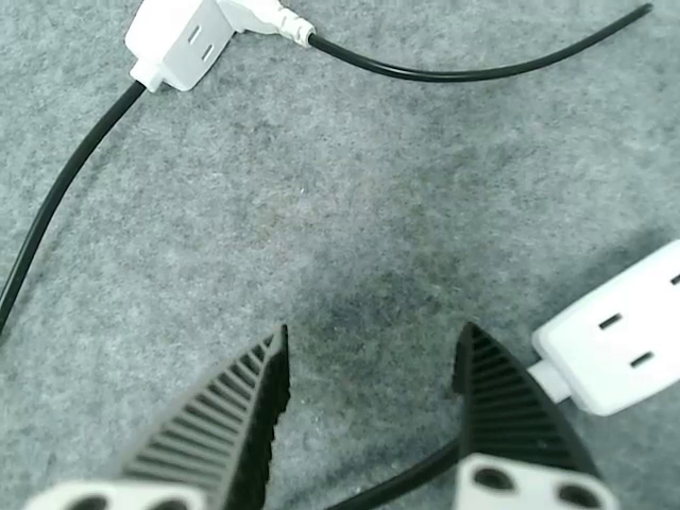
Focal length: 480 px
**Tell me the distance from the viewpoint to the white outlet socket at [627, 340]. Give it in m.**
0.131

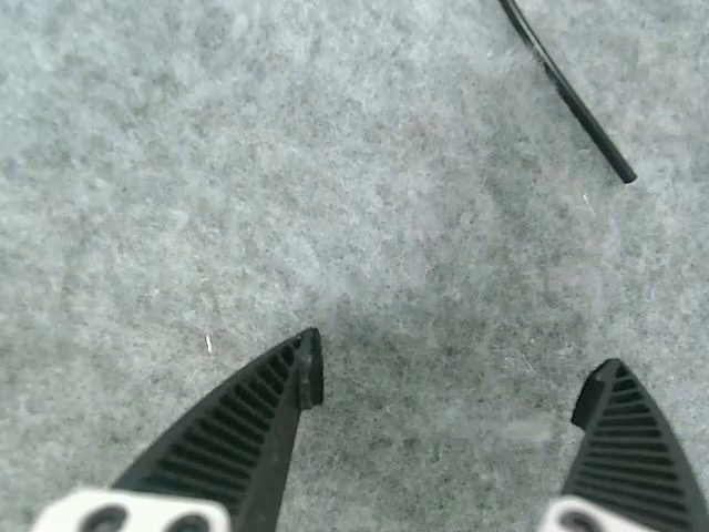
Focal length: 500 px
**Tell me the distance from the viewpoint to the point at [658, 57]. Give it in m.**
0.164

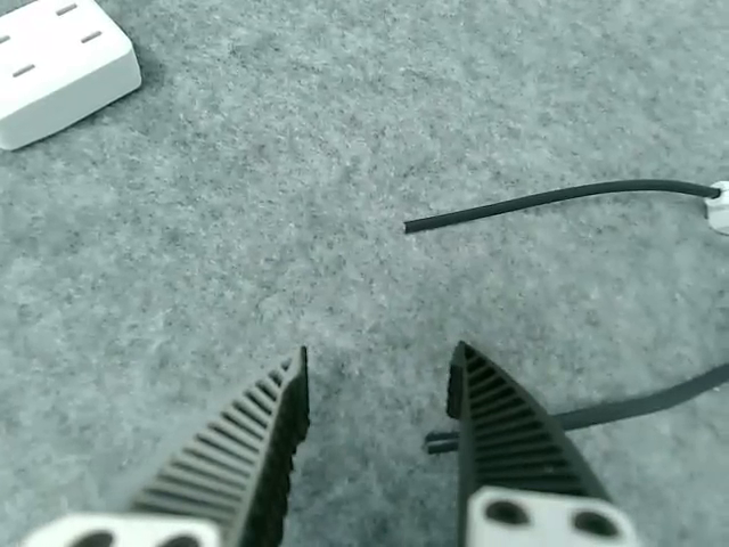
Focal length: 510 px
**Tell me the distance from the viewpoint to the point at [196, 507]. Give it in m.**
0.076

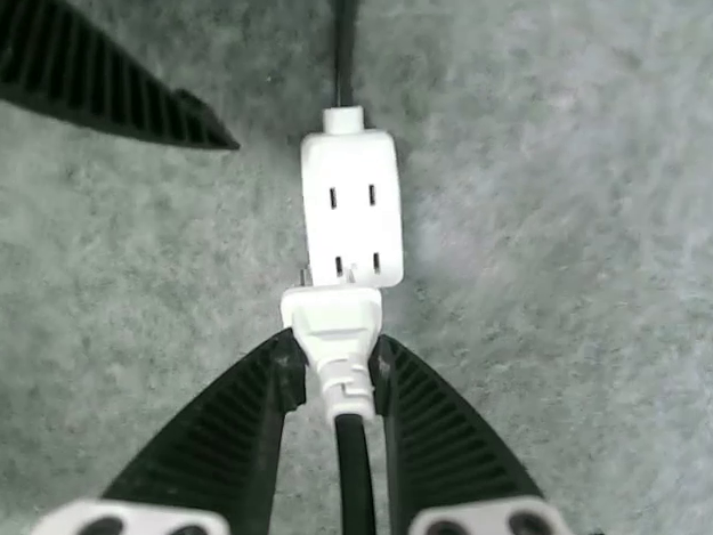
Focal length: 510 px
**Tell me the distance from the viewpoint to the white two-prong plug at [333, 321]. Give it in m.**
0.135

